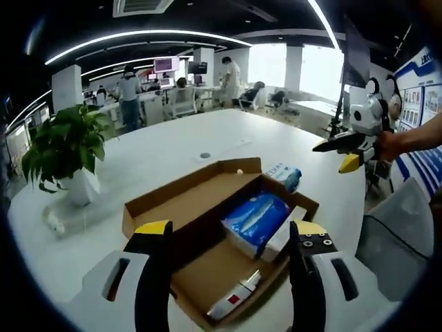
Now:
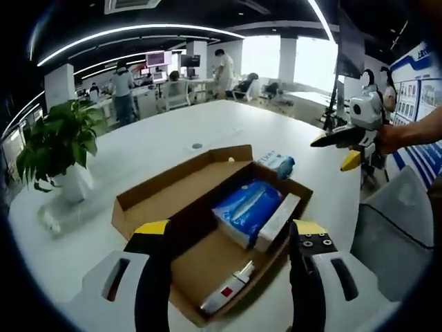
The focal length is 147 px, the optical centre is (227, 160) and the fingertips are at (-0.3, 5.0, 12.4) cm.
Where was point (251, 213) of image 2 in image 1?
[259, 225]
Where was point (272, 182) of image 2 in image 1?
[280, 195]
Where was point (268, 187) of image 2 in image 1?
[276, 200]
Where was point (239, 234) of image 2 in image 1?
[248, 244]
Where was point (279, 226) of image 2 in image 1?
[286, 237]
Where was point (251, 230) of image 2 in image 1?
[259, 241]
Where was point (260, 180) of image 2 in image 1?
[268, 192]
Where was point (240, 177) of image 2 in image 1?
[249, 189]
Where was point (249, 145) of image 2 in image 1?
[258, 158]
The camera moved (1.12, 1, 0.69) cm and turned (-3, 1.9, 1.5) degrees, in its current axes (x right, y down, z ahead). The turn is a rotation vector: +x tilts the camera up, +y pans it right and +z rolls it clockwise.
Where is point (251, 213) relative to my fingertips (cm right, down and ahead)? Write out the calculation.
Same point in image 1: (259, 225)
Lens distortion: small
With the camera's turn undone = (259, 225) rotated by (3, -1.9, -1.5) degrees = (255, 215)
Shift in x = 255 - 251 = 4 px, too small to triangulate
Estimated depth ≈ 24.6 cm
Right of the camera ≈ 4.3 cm
Down from the camera ≈ 9.3 cm
Offset = (right, down, depth) - fingertips = (4.3, 9.3, 24.6) - (-0.3, 5.0, 12.4) = (4.6, 4.3, 12.2) cm
Between the fingers? no
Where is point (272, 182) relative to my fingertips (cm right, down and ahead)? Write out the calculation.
Same point in image 1: (280, 195)
Lens distortion: small
With the camera's turn undone = (280, 195) rotated by (3, -1.9, -1.5) degrees = (275, 185)
Shift in x = 275 - 272 = 3 px, too small to triangulate
Estimated depth ≈ 30.6 cm
Right of the camera ≈ 9.8 cm
Down from the camera ≈ 4.8 cm
Offset = (right, down, depth) - fingertips = (9.8, 4.8, 30.6) - (-0.3, 5.0, 12.4) = (10.1, -0.2, 18.2) cm
Between the fingers? no
